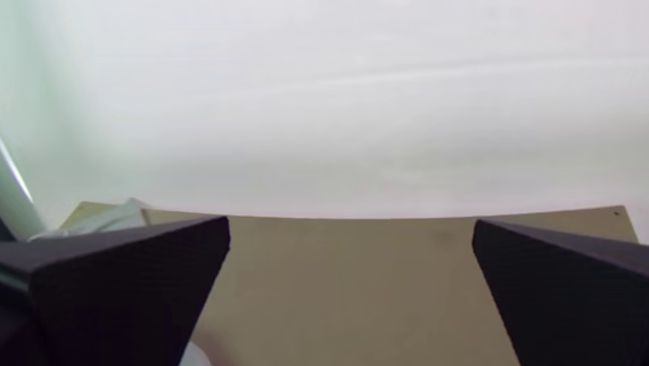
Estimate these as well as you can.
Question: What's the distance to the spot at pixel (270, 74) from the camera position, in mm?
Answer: 561 millimetres

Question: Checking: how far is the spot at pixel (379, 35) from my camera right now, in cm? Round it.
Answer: 48 centimetres

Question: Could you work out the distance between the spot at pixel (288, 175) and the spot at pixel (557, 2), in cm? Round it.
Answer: 50 centimetres

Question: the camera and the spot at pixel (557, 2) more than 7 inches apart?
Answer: yes

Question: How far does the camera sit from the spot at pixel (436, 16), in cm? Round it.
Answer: 45 centimetres

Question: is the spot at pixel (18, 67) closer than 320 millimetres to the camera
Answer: no

